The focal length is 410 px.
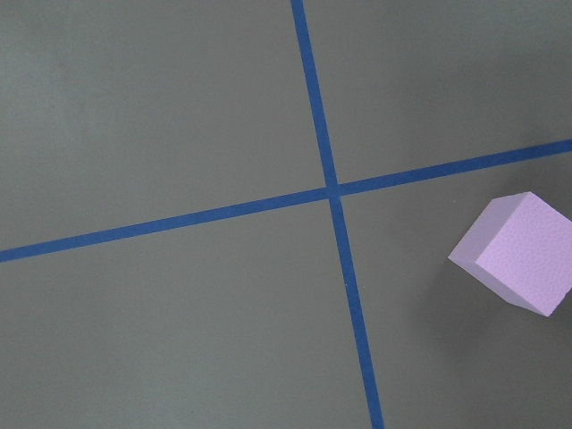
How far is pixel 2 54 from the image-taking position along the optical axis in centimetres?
36.2

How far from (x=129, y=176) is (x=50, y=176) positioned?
7.0 cm

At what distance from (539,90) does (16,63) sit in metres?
0.44

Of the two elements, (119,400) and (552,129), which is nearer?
(552,129)

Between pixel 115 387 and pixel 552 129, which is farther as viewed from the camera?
pixel 115 387

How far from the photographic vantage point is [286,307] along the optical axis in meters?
0.35

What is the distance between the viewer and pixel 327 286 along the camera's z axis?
1.140ft

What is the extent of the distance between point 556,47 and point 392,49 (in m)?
0.13

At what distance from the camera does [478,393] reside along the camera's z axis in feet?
1.12

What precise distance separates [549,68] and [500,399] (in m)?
0.27

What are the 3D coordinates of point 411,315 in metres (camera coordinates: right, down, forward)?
(0.104, 0.083, 0.344)

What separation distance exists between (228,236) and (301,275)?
7.0cm

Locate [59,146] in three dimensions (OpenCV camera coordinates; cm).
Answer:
(-19.7, -6.1, 36.0)

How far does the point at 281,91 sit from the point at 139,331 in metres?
0.24

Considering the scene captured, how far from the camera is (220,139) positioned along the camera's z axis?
35.2cm

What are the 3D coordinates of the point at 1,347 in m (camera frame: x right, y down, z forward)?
(-0.252, 0.116, 0.365)

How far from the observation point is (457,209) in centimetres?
34.2

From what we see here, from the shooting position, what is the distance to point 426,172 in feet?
1.12

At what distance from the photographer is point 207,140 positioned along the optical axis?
0.35m

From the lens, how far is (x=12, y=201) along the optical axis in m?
0.36
